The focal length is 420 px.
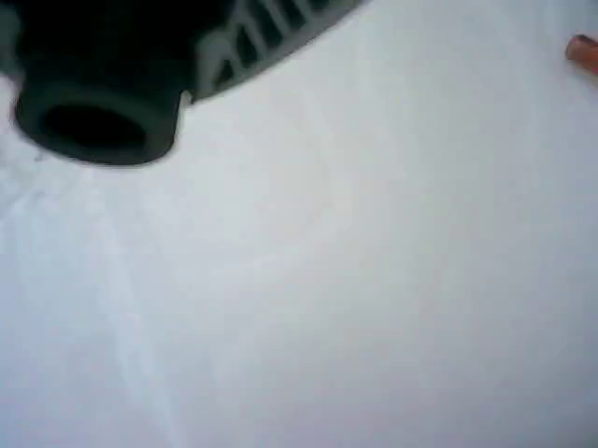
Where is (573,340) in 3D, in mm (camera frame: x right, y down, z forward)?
(161, 71, 258)

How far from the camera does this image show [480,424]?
26.5cm

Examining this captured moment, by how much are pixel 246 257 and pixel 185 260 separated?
3.9cm

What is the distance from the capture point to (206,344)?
0.271 metres

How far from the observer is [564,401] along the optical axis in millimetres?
261

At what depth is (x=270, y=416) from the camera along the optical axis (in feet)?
0.893

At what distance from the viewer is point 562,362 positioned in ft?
0.852

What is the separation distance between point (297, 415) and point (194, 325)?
0.288 ft

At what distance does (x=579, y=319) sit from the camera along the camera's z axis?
25.7 centimetres

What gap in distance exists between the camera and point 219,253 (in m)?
0.267

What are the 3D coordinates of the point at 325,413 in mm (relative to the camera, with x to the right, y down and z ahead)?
(10, 121, 270)

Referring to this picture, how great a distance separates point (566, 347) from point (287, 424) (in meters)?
0.180

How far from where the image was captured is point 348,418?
0.269m

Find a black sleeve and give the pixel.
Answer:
(94, 122)

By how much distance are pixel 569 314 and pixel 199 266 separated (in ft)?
0.755
